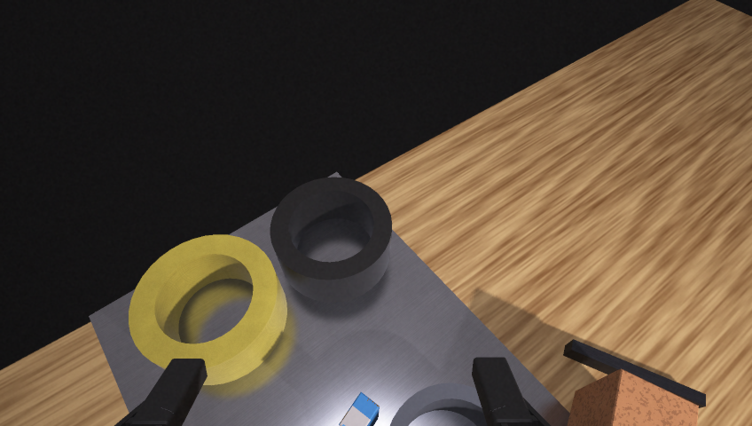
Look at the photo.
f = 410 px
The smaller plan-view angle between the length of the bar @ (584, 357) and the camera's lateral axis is 25 degrees.
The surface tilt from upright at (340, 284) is 0 degrees.
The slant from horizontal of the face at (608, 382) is 90 degrees.
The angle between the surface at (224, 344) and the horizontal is 0 degrees.
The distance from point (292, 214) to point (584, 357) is 27.6 centimetres.
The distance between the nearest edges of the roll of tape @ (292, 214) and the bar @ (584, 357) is 17.0 centimetres.
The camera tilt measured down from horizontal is 56 degrees.
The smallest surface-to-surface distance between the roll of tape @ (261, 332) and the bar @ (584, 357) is 24.2 centimetres.
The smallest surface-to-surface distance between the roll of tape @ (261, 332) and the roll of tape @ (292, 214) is 0.7 centimetres.
